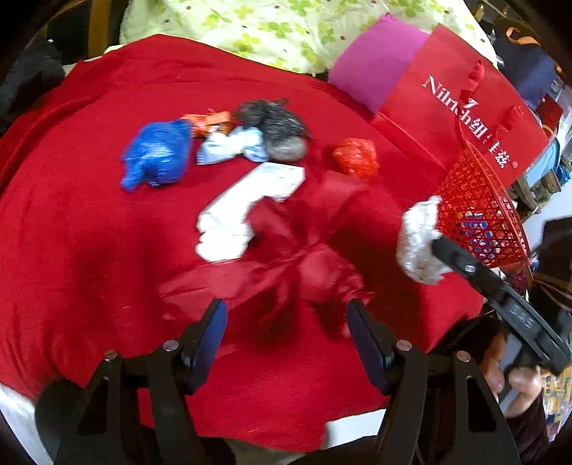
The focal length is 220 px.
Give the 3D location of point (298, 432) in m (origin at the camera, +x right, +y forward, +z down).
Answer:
(0.011, 0.125, 0.148)

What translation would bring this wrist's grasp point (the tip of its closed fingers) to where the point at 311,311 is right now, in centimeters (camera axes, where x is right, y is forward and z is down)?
(2.3, 4.6, 2.0)

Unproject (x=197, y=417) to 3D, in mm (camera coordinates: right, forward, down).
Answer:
(-64, 114, 126)

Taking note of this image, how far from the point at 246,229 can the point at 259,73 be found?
515mm

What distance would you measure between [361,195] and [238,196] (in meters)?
0.17

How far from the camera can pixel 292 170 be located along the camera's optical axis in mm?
209

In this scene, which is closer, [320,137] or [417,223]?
[417,223]

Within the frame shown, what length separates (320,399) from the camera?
0.14m

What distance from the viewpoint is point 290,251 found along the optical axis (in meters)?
0.20

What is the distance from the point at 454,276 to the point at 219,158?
368 mm

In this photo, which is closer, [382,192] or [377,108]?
[382,192]

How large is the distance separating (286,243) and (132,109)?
353mm

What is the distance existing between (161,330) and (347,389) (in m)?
0.16

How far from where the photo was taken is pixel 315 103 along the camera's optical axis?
402 millimetres

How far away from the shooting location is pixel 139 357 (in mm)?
68

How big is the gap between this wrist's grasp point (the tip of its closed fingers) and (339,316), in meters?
0.07

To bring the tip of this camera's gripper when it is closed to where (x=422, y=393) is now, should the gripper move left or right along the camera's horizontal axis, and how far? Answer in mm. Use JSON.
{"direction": "right", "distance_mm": 44}

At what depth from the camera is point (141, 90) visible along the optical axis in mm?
291

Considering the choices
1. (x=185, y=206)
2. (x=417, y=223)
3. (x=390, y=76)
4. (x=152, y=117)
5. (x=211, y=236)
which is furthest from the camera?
(x=390, y=76)

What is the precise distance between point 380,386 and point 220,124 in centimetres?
29.5

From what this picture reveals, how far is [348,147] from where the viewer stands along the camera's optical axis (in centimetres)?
24.9

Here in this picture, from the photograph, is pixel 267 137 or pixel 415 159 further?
pixel 415 159

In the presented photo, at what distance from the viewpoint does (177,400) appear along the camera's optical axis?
1.88 inches

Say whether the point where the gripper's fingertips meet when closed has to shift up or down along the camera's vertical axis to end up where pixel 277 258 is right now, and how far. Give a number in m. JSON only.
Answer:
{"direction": "up", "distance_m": 0.023}

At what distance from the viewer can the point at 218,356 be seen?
0.464 ft

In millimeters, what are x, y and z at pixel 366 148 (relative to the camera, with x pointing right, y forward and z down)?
(106, 253, -125)

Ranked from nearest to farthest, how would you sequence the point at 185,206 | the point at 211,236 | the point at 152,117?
the point at 211,236 < the point at 185,206 < the point at 152,117
